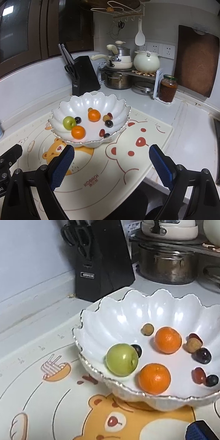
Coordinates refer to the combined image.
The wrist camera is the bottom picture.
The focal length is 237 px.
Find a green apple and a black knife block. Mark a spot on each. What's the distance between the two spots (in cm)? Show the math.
Green apple: pixel (122, 360), depth ≈ 33.5 cm
Black knife block: pixel (103, 255), depth ≈ 51.3 cm
Gap across the image ≈ 23.8 cm
Depth gap = 51.3 − 33.5 = 17.8 cm
Straight-line distance = √(gap across the image² + depth gap²) = √(23.8² + 17.8²) = 29.7 cm
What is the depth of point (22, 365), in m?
0.42
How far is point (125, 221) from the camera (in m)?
0.61
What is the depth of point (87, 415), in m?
0.32
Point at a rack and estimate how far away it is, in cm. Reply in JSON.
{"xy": [171, 247], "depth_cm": 58.7}
